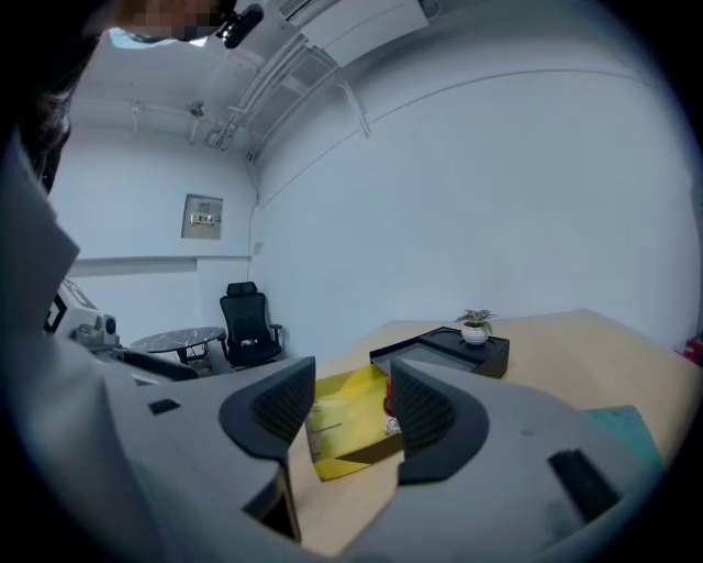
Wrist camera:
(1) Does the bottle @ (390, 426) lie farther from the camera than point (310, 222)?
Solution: No.
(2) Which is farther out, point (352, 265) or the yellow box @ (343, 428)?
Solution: point (352, 265)
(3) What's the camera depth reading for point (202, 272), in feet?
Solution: 5.1
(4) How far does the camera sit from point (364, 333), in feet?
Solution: 3.6
